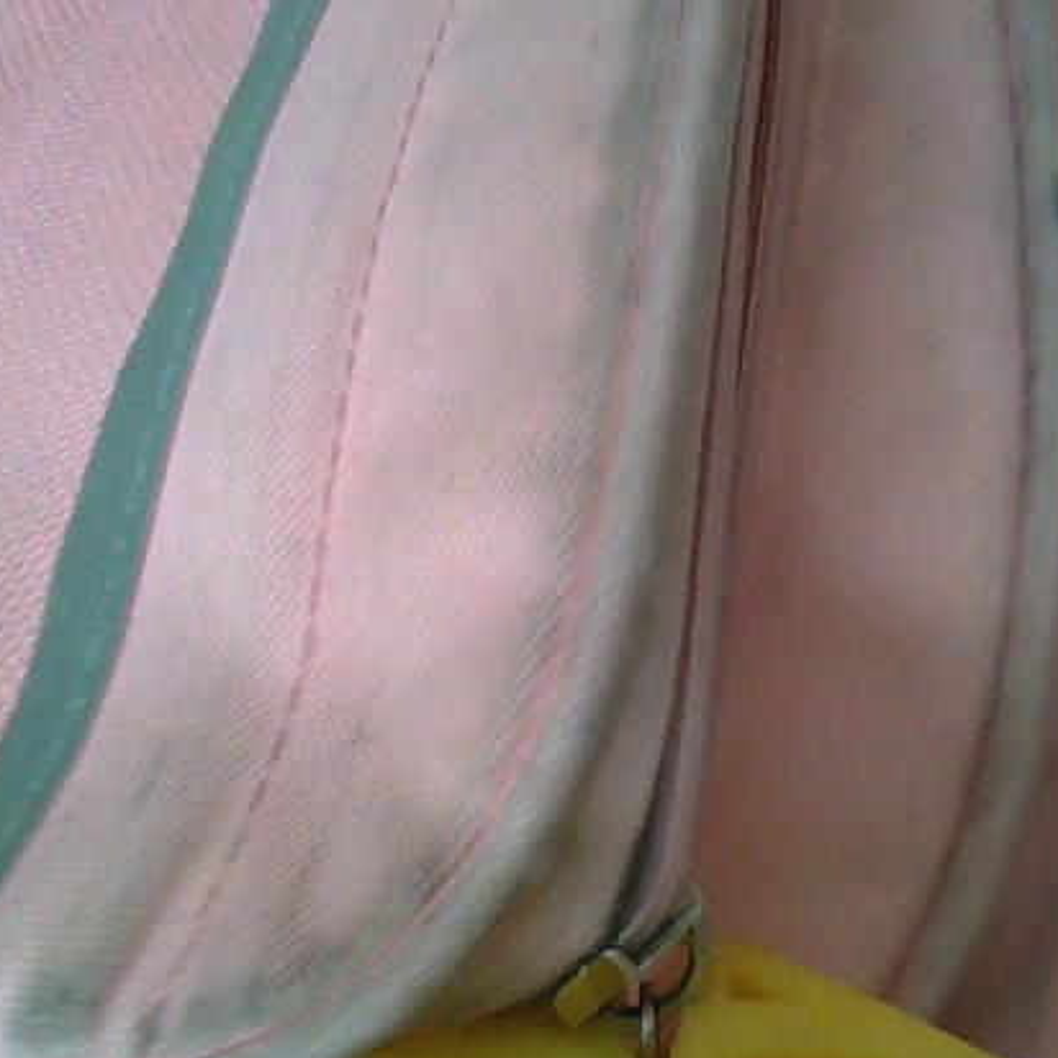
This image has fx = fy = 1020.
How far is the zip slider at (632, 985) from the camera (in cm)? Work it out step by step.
Actual size ≈ 1.3 cm
Opposite edges: (577, 1027), (707, 930)
Size in the image = √((707 - 577)² + (1027 - 930)²) = 162 px
Depth = focal length · actual size / size in the image = 1020 · 1.3 / 162 = 8.2 cm
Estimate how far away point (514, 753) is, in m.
0.074
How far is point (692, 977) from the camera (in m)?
0.079
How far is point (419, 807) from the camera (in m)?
0.076
